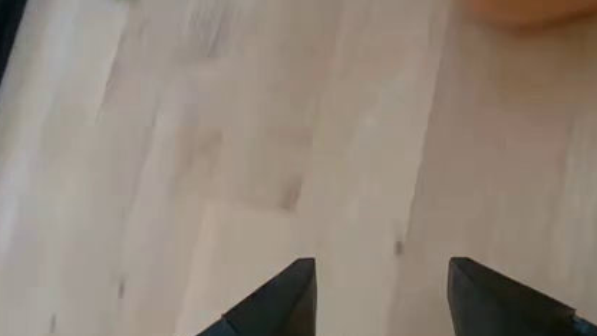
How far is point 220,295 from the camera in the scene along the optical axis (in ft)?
0.631

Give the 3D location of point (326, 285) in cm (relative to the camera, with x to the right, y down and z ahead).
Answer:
(1.0, 4.3, 16.8)

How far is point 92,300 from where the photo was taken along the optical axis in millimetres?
231

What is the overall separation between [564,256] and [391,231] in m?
0.056

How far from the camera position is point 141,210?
0.230 m

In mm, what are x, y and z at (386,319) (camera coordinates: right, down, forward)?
(30, 52, 153)

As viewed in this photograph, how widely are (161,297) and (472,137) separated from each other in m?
0.148

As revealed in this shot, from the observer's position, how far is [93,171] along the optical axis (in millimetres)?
257

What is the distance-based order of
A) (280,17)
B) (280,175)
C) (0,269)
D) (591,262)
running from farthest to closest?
(0,269) → (280,17) → (280,175) → (591,262)

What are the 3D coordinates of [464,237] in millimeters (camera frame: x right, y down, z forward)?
(54, 23, 147)

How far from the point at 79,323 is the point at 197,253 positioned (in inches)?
3.11

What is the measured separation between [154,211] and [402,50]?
5.29 inches

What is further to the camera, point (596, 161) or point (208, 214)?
point (208, 214)

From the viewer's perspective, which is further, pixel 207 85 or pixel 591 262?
pixel 207 85

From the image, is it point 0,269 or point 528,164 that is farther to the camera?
point 0,269

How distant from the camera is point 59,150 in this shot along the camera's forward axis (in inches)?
10.94

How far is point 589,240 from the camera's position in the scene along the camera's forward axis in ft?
0.420

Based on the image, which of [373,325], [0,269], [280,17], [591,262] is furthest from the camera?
[0,269]

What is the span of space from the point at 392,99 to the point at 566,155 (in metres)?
0.064

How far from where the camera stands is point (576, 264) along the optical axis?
0.420ft

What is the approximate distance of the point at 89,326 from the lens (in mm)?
227

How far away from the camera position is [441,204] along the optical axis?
155 mm

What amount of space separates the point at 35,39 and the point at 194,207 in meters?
0.196
